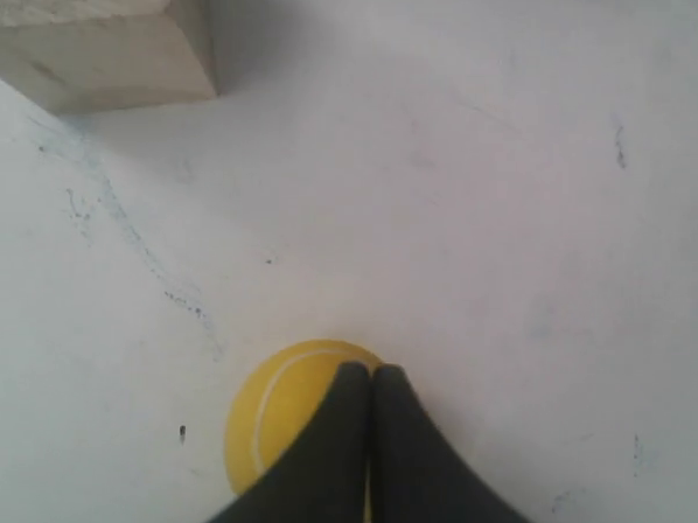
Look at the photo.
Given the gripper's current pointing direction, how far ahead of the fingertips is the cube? The cube is 79 mm ahead.
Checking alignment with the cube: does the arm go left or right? From what I can see, left.
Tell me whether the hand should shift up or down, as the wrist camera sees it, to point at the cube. Camera frame says up.
